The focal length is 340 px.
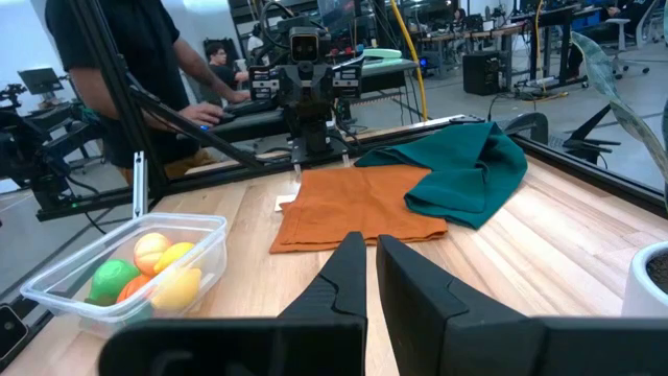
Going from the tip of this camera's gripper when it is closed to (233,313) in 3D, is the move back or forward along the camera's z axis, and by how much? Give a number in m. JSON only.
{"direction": "forward", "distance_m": 0.252}

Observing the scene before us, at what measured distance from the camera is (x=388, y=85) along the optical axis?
1049mm

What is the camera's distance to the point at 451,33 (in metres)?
4.348

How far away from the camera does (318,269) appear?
15.95 inches

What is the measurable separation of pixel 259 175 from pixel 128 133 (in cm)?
27.4

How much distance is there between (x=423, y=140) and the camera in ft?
2.020

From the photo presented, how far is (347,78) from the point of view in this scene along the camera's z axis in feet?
1.856

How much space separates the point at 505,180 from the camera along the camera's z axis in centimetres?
50.7

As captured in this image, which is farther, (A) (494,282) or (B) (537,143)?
(B) (537,143)

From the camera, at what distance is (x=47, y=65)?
3.590 meters

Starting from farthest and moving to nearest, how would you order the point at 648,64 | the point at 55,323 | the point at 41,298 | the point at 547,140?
1. the point at 648,64
2. the point at 547,140
3. the point at 55,323
4. the point at 41,298

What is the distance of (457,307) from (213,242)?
14.28 inches

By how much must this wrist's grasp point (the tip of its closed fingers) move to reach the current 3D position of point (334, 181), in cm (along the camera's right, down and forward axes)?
(-0.4, -3.7, 47.7)

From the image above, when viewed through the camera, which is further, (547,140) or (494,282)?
(547,140)

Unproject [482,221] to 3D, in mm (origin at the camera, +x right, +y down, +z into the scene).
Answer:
(193, 38, 429)

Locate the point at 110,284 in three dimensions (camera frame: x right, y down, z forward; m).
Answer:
(-0.239, 0.100, 0.364)

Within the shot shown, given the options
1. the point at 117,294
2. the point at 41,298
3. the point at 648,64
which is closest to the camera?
the point at 41,298

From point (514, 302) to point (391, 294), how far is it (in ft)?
0.914

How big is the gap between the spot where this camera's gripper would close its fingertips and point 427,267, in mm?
31

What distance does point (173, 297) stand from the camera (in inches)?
13.65

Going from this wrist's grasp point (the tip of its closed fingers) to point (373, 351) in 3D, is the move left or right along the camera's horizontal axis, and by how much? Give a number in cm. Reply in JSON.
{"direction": "right", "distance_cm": 2.5}

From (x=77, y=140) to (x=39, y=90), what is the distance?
3.902 meters

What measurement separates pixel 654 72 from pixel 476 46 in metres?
1.930

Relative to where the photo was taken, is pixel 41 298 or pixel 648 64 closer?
pixel 41 298

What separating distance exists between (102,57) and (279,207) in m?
0.438

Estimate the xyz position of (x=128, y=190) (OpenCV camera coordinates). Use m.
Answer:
(-0.461, -0.003, 0.769)

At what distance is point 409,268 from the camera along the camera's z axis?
0.262 feet
